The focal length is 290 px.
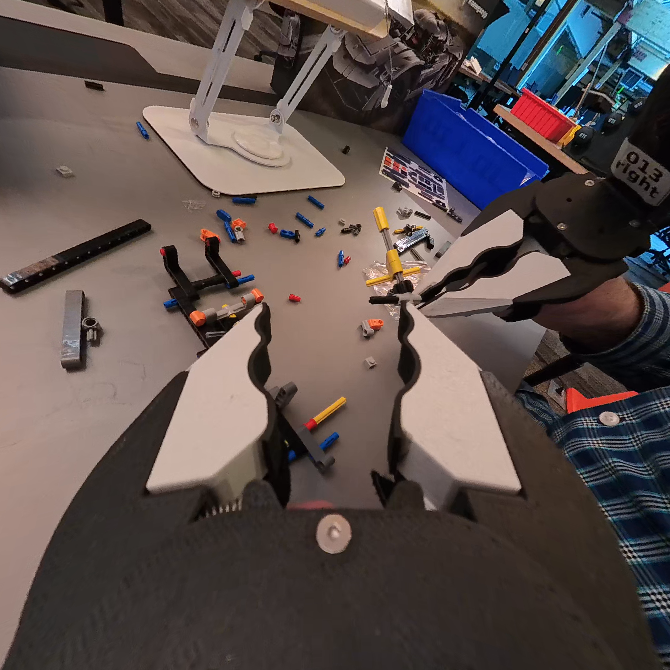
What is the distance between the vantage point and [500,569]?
4.5 cm

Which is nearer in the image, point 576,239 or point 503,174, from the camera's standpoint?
point 576,239

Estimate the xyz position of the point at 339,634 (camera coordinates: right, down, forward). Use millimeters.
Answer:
(1, 41, 39)

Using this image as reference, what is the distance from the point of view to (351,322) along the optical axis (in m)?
0.276

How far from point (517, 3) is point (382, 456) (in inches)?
263.68

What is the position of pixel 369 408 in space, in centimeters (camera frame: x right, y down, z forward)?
(2.8, 5.9, 22.9)

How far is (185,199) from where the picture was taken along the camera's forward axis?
28.1 centimetres

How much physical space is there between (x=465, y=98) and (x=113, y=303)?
480.2cm

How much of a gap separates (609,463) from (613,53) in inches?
287.70

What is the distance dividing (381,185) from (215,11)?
13.944 feet

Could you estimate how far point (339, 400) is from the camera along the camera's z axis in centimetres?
21.2

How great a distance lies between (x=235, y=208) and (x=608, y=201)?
12.31 inches

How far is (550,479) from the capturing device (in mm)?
61

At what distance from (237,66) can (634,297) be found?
27.60 inches

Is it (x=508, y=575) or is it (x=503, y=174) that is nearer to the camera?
(x=508, y=575)

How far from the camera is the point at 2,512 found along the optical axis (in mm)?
125

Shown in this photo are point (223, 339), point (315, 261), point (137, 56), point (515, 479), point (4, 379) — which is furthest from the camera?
point (137, 56)

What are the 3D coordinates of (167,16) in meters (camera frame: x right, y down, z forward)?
(-1.422, -2.697, 2.428)

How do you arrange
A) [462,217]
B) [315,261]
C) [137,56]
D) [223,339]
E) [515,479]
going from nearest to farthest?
[515,479]
[223,339]
[315,261]
[137,56]
[462,217]

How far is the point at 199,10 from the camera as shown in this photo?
284.7 centimetres

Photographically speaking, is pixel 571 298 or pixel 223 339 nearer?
pixel 223 339

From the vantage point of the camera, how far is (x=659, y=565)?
155 mm

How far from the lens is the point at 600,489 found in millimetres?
187
